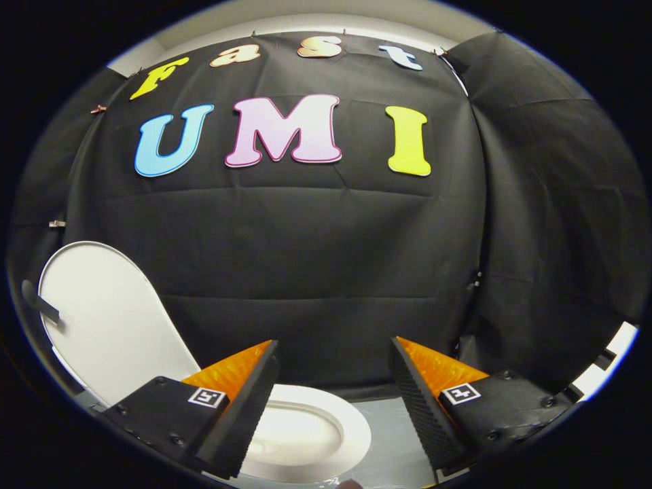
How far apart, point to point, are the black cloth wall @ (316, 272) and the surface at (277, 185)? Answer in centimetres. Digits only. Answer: 31.3
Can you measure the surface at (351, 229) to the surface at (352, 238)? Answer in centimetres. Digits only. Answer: 3.0
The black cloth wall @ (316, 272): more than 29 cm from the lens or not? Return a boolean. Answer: true
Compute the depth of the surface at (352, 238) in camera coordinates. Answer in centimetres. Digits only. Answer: 64.5
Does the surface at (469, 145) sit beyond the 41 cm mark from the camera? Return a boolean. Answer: true
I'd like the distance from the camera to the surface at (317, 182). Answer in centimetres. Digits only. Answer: 62.0
